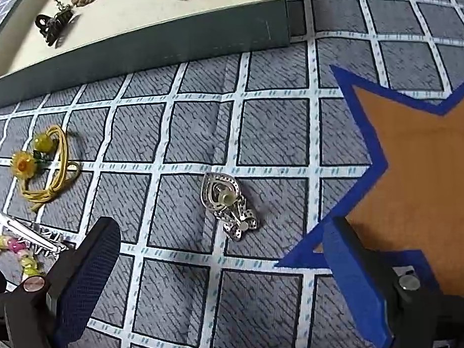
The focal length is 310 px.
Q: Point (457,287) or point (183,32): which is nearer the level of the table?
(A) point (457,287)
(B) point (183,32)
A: (A)
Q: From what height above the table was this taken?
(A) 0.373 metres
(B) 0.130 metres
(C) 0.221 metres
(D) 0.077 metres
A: (B)
